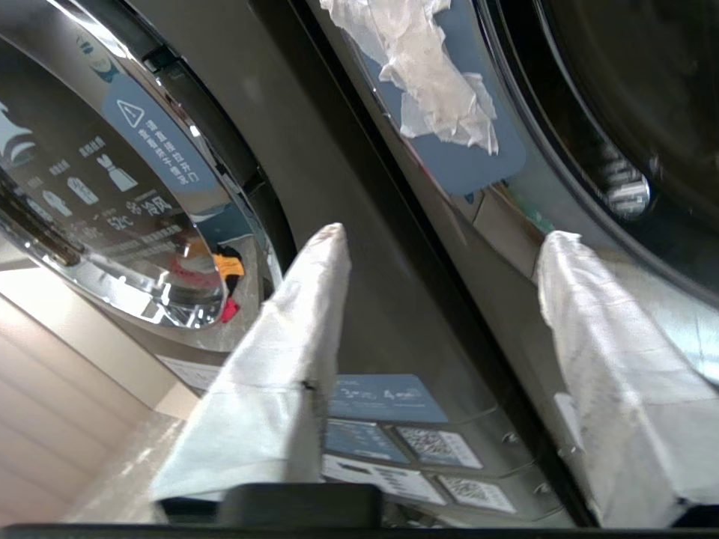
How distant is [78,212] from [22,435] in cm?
139.6

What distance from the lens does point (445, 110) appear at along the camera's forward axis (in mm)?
203

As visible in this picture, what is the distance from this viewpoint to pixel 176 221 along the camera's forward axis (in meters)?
0.539

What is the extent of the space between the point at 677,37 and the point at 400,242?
0.291 meters

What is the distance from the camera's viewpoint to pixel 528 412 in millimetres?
570

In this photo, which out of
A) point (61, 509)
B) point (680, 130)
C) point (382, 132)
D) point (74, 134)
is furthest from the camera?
point (61, 509)

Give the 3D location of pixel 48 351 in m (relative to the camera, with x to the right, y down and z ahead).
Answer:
(-1.039, 0.275, 1.680)

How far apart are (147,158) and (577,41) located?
0.360 metres

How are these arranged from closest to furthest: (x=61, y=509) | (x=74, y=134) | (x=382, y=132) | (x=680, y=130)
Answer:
(x=680, y=130), (x=382, y=132), (x=74, y=134), (x=61, y=509)

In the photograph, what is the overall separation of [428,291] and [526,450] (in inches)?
11.41

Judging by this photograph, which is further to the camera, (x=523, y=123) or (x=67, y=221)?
(x=67, y=221)

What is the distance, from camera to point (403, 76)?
20.1 cm

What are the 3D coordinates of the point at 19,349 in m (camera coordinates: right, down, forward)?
(-1.095, 0.261, 1.629)

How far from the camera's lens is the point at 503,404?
21.50 inches

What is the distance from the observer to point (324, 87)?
1.194 feet

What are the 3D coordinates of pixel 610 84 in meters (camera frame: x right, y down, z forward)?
(0.100, -0.074, 0.185)

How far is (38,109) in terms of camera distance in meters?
0.500

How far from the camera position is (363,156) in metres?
0.398

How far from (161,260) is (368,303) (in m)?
0.303

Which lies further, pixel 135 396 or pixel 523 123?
pixel 135 396

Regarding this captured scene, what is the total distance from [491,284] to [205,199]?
261 millimetres

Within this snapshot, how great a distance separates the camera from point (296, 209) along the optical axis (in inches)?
17.25
